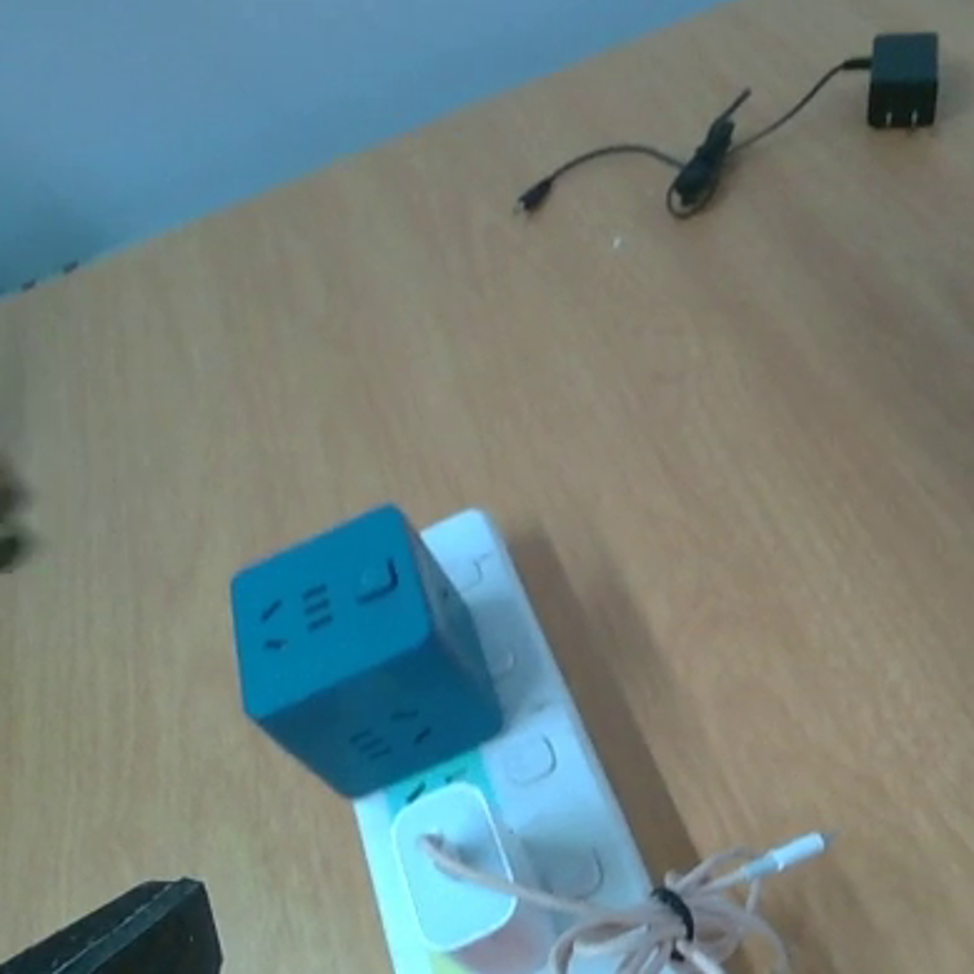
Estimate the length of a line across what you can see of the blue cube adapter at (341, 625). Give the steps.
Actual span ≈ 8.1 cm
Opposite edges: (303, 541), (410, 776)
Apparent span = √((410 - 303)² + (776 - 541)²) = 258 px
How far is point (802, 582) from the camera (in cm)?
36.8
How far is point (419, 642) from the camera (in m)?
0.276
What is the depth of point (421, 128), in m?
0.630
